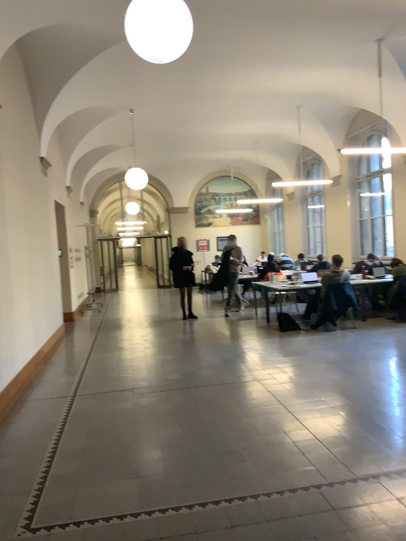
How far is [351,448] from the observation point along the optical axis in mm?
3275

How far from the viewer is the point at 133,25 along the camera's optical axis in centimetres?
311

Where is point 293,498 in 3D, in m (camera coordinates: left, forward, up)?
(-0.55, 2.67, -1.39)

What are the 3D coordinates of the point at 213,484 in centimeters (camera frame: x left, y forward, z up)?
(-7, 288, -141)

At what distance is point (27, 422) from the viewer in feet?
13.4

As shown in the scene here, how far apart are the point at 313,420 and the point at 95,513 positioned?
1952 millimetres

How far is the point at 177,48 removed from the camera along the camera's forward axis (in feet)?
10.9

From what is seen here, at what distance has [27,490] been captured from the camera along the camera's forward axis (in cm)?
293

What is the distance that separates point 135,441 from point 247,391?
57.3 inches

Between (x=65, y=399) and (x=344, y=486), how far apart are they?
2957mm

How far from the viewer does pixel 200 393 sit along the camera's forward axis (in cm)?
465

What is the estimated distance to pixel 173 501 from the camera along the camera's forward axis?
272cm

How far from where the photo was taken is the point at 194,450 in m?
3.37

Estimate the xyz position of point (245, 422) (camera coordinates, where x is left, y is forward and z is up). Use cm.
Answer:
(-37, 384, -135)

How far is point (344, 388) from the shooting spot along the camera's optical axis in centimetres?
450
